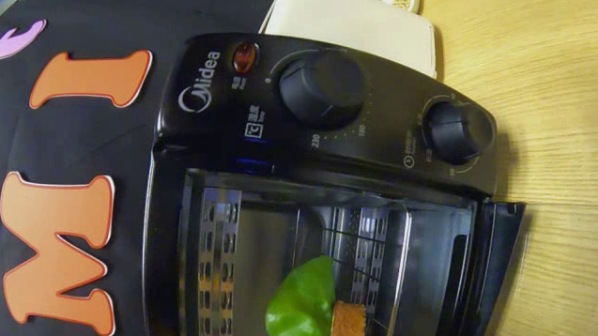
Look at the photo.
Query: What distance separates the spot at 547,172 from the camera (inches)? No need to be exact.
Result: 5
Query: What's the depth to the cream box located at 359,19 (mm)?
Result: 193
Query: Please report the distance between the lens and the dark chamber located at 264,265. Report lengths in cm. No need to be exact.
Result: 31
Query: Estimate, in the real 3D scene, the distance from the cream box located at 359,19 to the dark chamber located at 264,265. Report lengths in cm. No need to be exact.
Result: 28
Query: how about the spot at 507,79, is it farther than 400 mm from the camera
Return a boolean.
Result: false
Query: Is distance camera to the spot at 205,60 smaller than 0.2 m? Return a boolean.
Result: true
